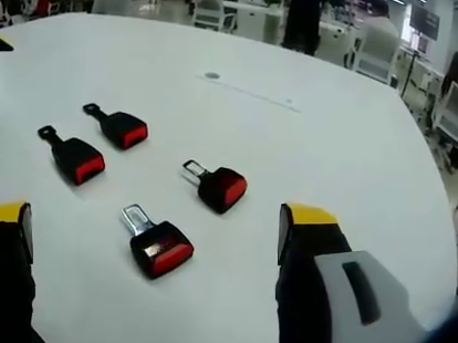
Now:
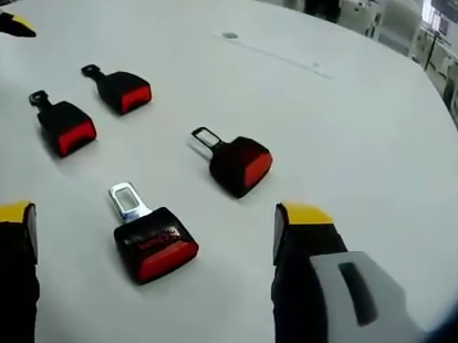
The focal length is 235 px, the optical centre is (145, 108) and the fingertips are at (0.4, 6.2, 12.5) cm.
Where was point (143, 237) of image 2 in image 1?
[151, 244]
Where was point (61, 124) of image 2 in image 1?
[75, 158]
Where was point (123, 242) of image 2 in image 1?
[137, 249]
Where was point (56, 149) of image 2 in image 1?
[73, 179]
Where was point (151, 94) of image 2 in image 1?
[147, 132]
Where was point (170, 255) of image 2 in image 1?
[174, 254]
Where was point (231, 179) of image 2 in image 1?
[215, 200]
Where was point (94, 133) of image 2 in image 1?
[103, 165]
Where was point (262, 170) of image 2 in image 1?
[239, 193]
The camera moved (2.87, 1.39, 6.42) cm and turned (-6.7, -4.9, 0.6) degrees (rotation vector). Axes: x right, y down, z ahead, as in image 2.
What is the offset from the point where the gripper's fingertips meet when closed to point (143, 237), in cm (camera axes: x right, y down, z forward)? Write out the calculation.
Same point in image 1: (151, 244)
Lens distortion: too large to triangulate
Estimated depth: about 14.9 cm
Right of the camera: about -0.2 cm
Down from the camera: about 9.1 cm
Offset = (right, down, depth) - fingertips = (-0.2, 9.1, 14.9) - (0.4, 6.2, 12.5) = (-0.6, 2.9, 2.4) cm
Between the fingers? no
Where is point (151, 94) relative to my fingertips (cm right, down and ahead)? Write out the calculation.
Same point in image 1: (147, 132)
Lens distortion: small
With the camera's turn undone = (147, 132) rotated by (6.7, 4.9, -0.6) degrees = (167, 104)
Shift in x = 167 - 151 = 16 px
Pixels from centre = 167 - 145 = 22 px
Depth = (focal length * move right - pixels from centre * move ahead) / shift = (235 * 2.87 - 22 * 6.42) / 16 = (674.45 - 141.24) / 16 = 533.21 / 16 = 33.3 cm
Right of the camera: about 0.7 cm
Down from the camera: about -2.0 cm
Offset = (right, down, depth) - fingertips = (0.7, -2.0, 33.3) - (0.4, 6.2, 12.5) = (0.3, -8.2, 20.8) cm
Between the fingers? no
